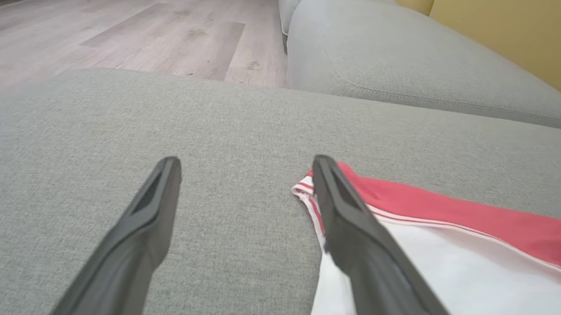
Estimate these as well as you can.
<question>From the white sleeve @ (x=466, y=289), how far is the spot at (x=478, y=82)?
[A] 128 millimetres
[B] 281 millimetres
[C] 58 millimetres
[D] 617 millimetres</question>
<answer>D</answer>
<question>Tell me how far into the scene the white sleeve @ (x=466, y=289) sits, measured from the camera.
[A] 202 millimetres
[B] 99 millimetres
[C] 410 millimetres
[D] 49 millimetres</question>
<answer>A</answer>
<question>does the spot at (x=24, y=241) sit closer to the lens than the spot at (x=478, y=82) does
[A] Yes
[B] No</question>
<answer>A</answer>
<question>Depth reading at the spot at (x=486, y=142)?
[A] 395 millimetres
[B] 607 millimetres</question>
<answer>A</answer>
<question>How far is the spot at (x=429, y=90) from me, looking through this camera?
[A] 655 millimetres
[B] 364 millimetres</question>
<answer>A</answer>
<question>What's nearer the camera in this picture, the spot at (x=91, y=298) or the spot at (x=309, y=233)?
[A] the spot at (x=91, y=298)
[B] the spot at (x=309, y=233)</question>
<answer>A</answer>
